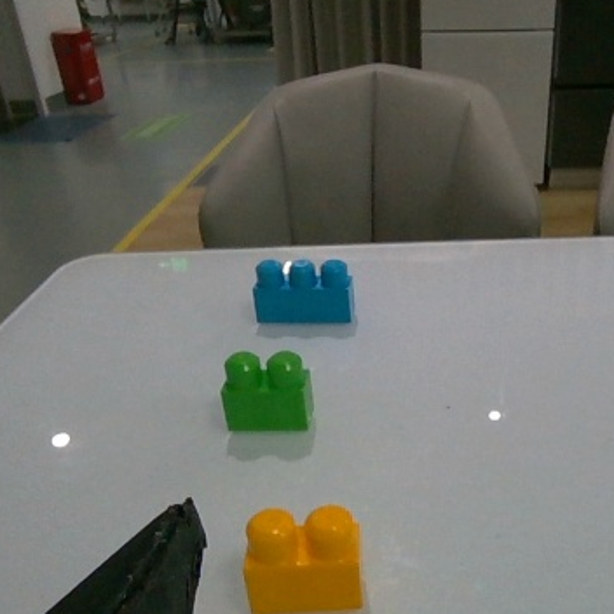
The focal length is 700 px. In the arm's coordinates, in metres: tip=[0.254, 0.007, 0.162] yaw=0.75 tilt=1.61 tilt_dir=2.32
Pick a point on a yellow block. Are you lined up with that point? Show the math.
Yellow block: at (304, 560)
Spot straight below the gripper: below the image
Offset right in the image ≈ -0.056 m
Offset up in the image ≈ 0.198 m
Image right, in the arm's axes = (cos(yaw), sin(yaw)) = (cos(0.75), sin(0.75)) = (0.732, 0.682)
Image up, in the arm's axes = (-sin(yaw), cos(yaw)) = (-0.682, 0.732)
Move = offset right × image right + offset up × image up = -0.056 × (0.732, 0.682) + 0.198 × (-0.682, 0.732) = (-0.176, 0.107) m
Target = tip + move = (0.254, 0.007) + (-0.176, 0.107) = (0.078, 0.114) m
Distance to move = √((-0.176)² + 0.107²) = 0.206 m
Lined up (within 0.02 m)? 0.206 ≥ 0.02, so no
